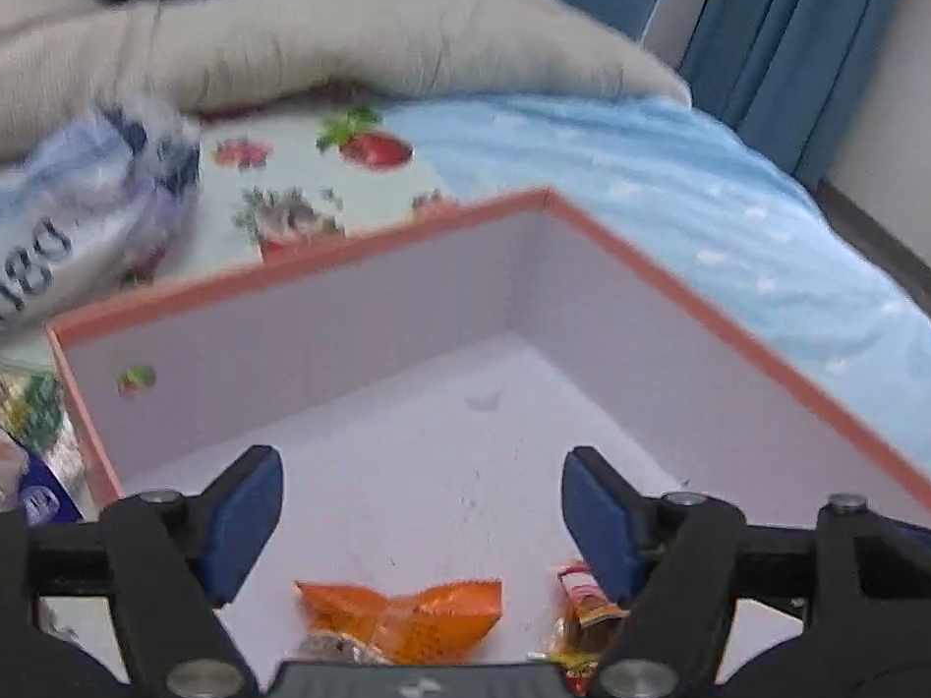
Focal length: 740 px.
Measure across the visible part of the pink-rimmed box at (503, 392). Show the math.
Real size ≈ 21.5 cm
Endpoints: (455, 208), (553, 582)
Size in pixels = √((553 − 455)² + (582 − 208)²) = 387 px
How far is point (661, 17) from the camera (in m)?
2.183
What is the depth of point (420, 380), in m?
0.466
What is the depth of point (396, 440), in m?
0.425
